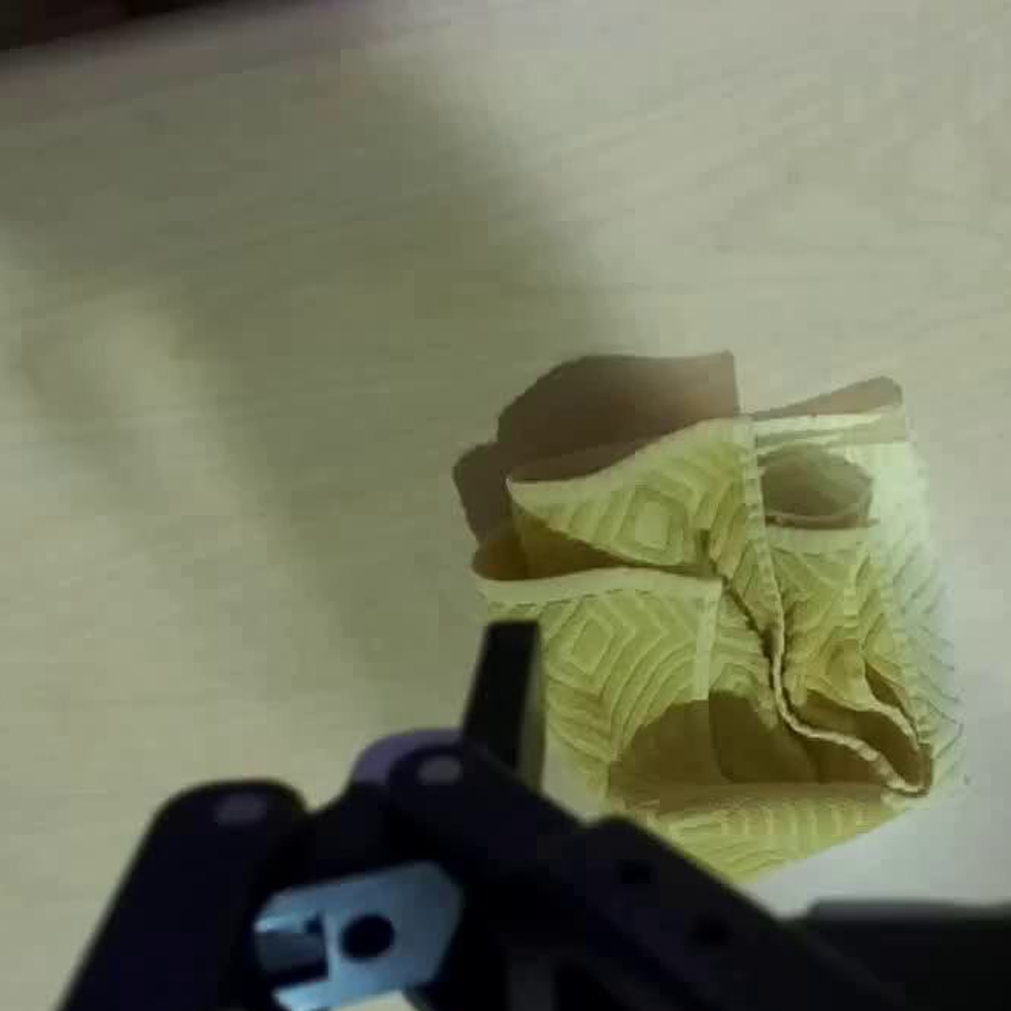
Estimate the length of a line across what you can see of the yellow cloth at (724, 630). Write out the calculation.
True span: about 20.2 cm
Edge pixels: (676, 434), (781, 863)
Apparent span = sqrt((781 - 676)^2 + (863 - 434)^2) = 442 px
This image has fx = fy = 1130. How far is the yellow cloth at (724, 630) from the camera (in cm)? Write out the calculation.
Distance from the camera = focal length * true span / apparent span = 1130 * 20.2 / 442 = 51.6 cm
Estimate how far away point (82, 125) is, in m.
0.447
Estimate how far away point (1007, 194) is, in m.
0.460
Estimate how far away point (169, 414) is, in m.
0.492
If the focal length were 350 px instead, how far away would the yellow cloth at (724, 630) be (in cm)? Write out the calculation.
Distance from the camera = focal length * true span / apparent span = 350 * 20.2 / 442 = 16.0 cm
